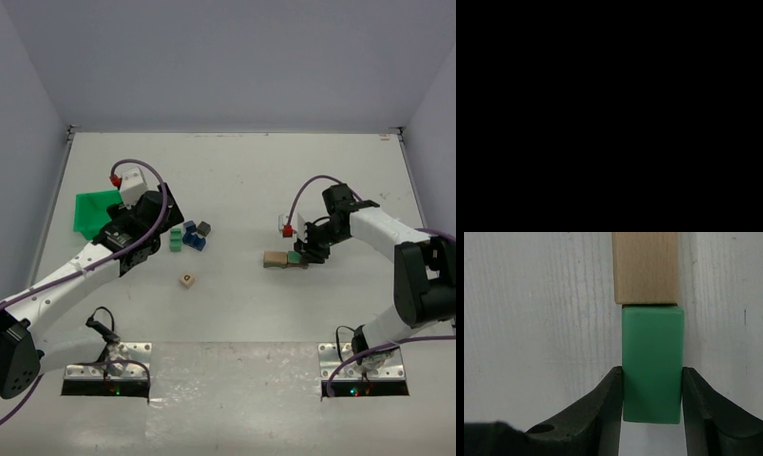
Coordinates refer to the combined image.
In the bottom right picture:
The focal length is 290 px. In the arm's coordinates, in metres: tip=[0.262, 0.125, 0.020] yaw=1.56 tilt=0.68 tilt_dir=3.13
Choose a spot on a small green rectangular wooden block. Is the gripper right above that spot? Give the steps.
Small green rectangular wooden block: at (651, 359)
Spot straight below the gripper: (654, 365)
Offset right in the picture ≈ -0.001 m
Offset up in the picture ≈ 0.006 m
Picture right, in the arm's axes = (cos(yaw), sin(yaw)) = (cos(1.56), sin(1.56)) = (0.011, 1.000)
Picture up, in the arm's axes = (-sin(yaw), cos(yaw)) = (-1.000, 0.011)
Move = offset right · picture right + offset up · picture up = -0.001 · (0.011, 1.000) + 0.006 · (-1.000, 0.011) = (-0.006, -0.001) m
Target = tip + move = (0.262, 0.125) + (-0.006, -0.001) = (0.256, 0.124) m
Distance to move = √((-0.006)² + (-0.001)²) = 0.006 m
Lined up (within 0.02 m)? 0.006 < 0.02, so yes
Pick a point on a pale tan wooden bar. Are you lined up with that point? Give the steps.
Pale tan wooden bar: at (645, 233)
Spot straight below the gripper: (654, 365)
Offset right in the picture ≈ -0.004 m
Offset up in the picture ≈ 0.063 m
Picture right, in the arm's axes = (cos(yaw), sin(yaw)) = (cos(1.56), sin(1.56)) = (0.011, 1.000)
Picture up, in the arm's axes = (-sin(yaw), cos(yaw)) = (-1.000, 0.011)
Move = offset right · picture right + offset up · picture up = -0.004 · (0.011, 1.000) + 0.063 · (-1.000, 0.011) = (-0.063, -0.003) m
Target = tip + move = (0.262, 0.125) + (-0.063, -0.003) = (0.199, 0.122) m
Distance to move = √((-0.063)² + (-0.003)²) = 0.063 m
Lined up (within 0.02 m)? 0.063 ≥ 0.02, so no
